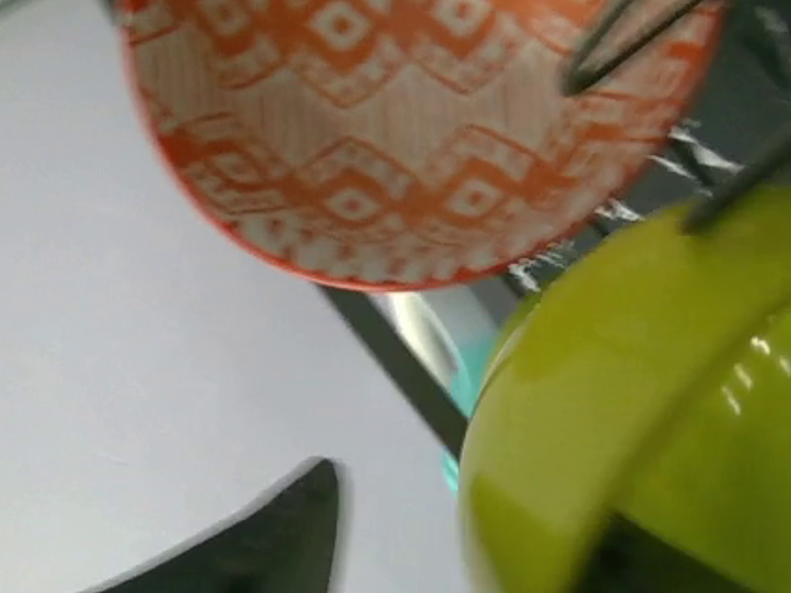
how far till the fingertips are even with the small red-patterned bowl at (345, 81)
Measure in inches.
3.5 in

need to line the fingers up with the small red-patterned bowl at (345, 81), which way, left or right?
Left

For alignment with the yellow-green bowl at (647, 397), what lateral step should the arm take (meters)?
0.027 m right

